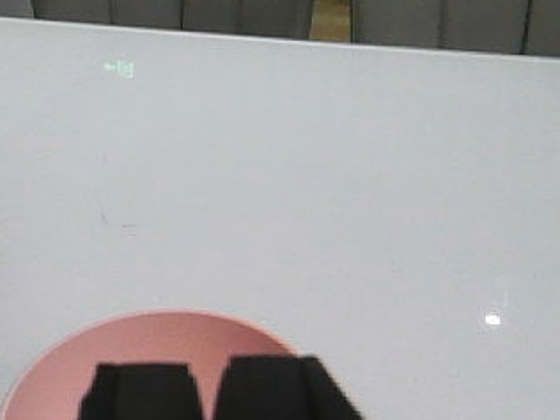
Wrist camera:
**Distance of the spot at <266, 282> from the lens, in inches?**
21.2in or so.

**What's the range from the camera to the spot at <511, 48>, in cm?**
It's about 129.1cm away.

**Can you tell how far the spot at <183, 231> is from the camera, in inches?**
I'd estimate 23.2in.

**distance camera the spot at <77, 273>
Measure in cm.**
I'd say 54.1cm.

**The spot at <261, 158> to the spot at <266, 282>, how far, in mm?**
It comes to 167mm.

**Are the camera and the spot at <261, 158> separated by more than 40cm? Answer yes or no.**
yes

